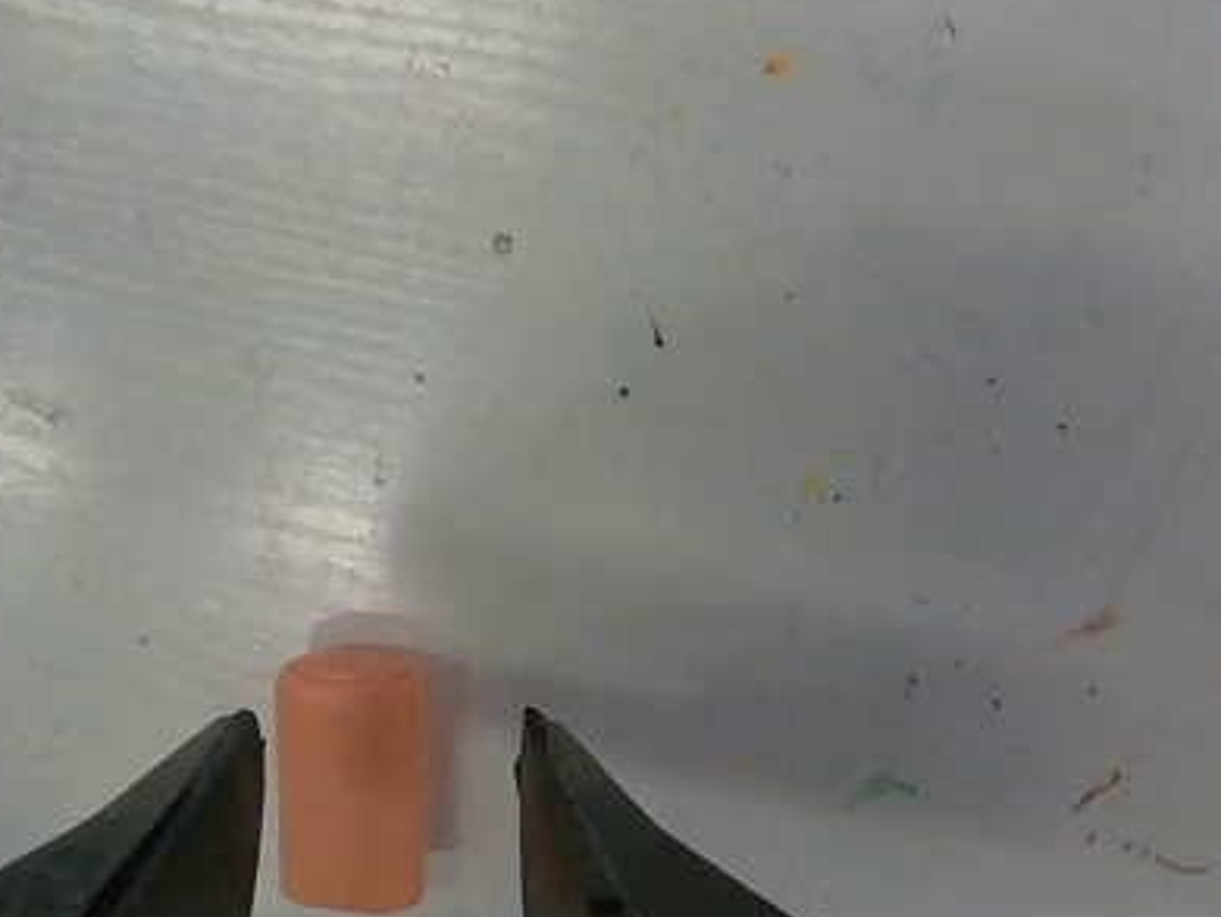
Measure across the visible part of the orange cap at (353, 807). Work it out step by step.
Real size ≈ 4.1 cm
Opposite edges: (353, 649), (353, 909)
Size in the image = 909 - 649 = 260 px
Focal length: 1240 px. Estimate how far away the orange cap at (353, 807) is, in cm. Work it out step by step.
Distance from the camera = focal length × real size / size in the image = 1240 × 4.1 / 260 = 19.6 cm
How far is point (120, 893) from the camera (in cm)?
9.2
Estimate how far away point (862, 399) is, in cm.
17.6
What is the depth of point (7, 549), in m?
0.203
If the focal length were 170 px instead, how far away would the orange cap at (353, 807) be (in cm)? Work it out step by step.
Distance from the camera = focal length × real size / size in the image = 170 × 4.1 / 260 = 2.7 cm
